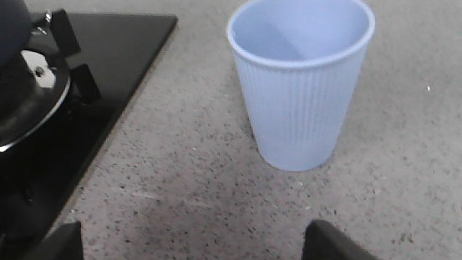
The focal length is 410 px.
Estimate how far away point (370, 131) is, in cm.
31.3
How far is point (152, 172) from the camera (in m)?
0.321
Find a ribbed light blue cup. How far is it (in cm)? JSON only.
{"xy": [301, 73], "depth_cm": 21.8}
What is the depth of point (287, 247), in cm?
25.9
